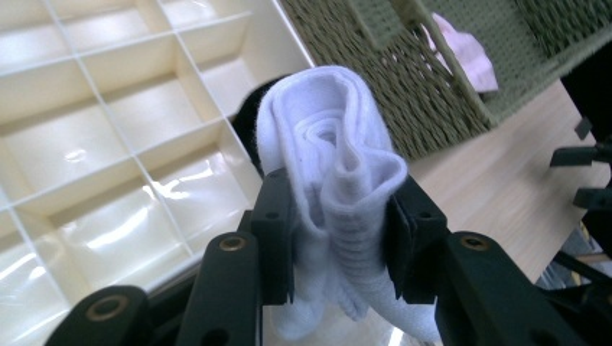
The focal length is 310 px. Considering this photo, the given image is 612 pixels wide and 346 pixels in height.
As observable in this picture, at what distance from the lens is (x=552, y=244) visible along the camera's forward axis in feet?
1.238

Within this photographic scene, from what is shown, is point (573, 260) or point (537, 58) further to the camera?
point (573, 260)

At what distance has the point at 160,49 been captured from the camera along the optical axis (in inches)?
8.03

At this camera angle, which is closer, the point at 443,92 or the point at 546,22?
the point at 443,92

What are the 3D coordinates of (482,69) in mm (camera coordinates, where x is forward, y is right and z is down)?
(367, 207, -122)

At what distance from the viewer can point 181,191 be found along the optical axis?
221 millimetres

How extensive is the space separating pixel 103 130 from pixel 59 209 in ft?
0.189

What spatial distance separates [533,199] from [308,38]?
1.092ft

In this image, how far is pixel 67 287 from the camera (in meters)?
0.162

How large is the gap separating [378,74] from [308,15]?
90 mm

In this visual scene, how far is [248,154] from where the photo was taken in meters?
0.200

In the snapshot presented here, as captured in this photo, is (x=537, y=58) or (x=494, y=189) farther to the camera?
(x=537, y=58)

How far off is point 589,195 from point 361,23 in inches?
10.62

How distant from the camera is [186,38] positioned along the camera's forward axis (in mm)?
209

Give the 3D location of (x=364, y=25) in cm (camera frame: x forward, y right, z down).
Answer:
(23.7, 4.4, -11.2)

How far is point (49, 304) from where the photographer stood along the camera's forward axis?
0.588ft

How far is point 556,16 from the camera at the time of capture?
424mm
